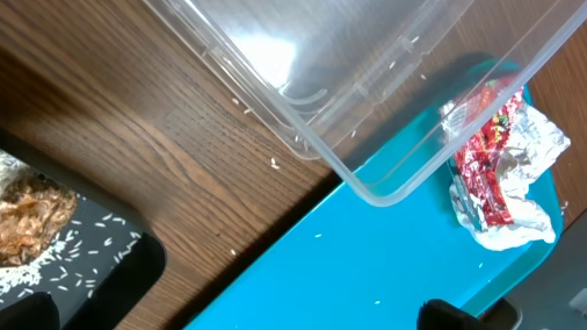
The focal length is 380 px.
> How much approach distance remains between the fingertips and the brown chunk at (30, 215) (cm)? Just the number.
11.5
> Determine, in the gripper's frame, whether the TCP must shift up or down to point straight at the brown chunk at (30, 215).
down
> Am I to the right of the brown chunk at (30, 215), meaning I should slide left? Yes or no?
yes
